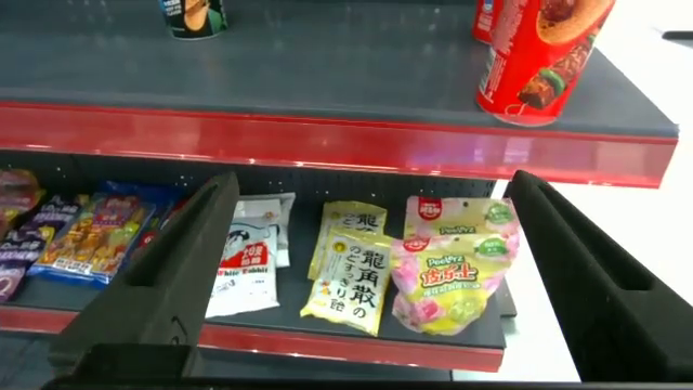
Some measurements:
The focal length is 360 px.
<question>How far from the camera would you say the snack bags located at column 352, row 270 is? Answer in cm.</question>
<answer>Somewhere near 64.1 centimetres.</answer>
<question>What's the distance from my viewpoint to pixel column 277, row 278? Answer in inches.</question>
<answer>Depth: 25.7 inches.</answer>
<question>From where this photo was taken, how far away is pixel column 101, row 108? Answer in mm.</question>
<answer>Looks like 281 millimetres.</answer>
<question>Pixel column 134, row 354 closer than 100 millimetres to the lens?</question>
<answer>yep</answer>
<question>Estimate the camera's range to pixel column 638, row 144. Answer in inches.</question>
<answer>Its depth is about 10.4 inches.</answer>
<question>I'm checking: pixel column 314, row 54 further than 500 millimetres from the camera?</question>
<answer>nope</answer>
